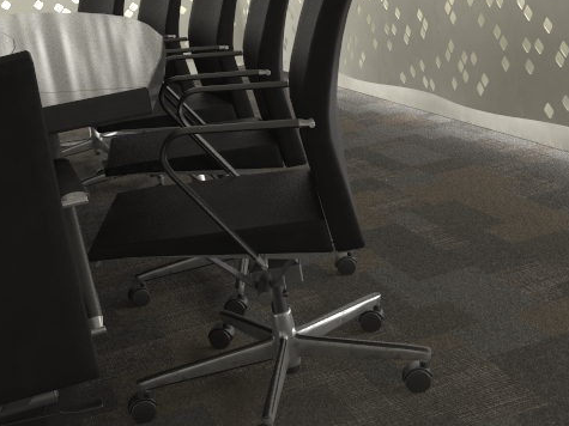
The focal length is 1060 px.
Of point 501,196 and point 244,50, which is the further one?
point 501,196

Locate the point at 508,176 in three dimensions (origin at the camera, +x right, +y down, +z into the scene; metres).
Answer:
(0.69, -0.11, 3.26)

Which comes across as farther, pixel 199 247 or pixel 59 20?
pixel 59 20

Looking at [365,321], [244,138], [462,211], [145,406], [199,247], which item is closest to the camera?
[199,247]

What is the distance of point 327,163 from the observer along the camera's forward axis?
175cm

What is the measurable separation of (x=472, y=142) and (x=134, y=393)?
6.49 feet

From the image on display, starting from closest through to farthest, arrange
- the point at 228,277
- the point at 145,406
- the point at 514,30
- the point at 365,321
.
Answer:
the point at 145,406 < the point at 365,321 < the point at 228,277 < the point at 514,30

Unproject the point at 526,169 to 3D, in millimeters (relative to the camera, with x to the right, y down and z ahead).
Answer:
(759, -137, 3300)

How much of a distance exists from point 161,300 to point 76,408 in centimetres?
104

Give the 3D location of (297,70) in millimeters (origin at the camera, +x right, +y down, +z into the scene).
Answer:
(26, -277, 2047)

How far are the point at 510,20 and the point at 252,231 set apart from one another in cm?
197

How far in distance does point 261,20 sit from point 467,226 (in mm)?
777

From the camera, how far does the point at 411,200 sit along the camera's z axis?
3.18m

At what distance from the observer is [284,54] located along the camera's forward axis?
6.00m

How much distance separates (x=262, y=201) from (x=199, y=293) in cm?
82

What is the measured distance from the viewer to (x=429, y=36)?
410 cm

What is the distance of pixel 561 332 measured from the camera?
208 centimetres

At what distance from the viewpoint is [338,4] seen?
1.68 m

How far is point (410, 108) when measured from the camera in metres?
4.59

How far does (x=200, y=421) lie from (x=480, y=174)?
1.64m

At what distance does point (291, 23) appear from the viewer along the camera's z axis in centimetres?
578

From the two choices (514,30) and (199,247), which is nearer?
(199,247)

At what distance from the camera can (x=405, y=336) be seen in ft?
7.20
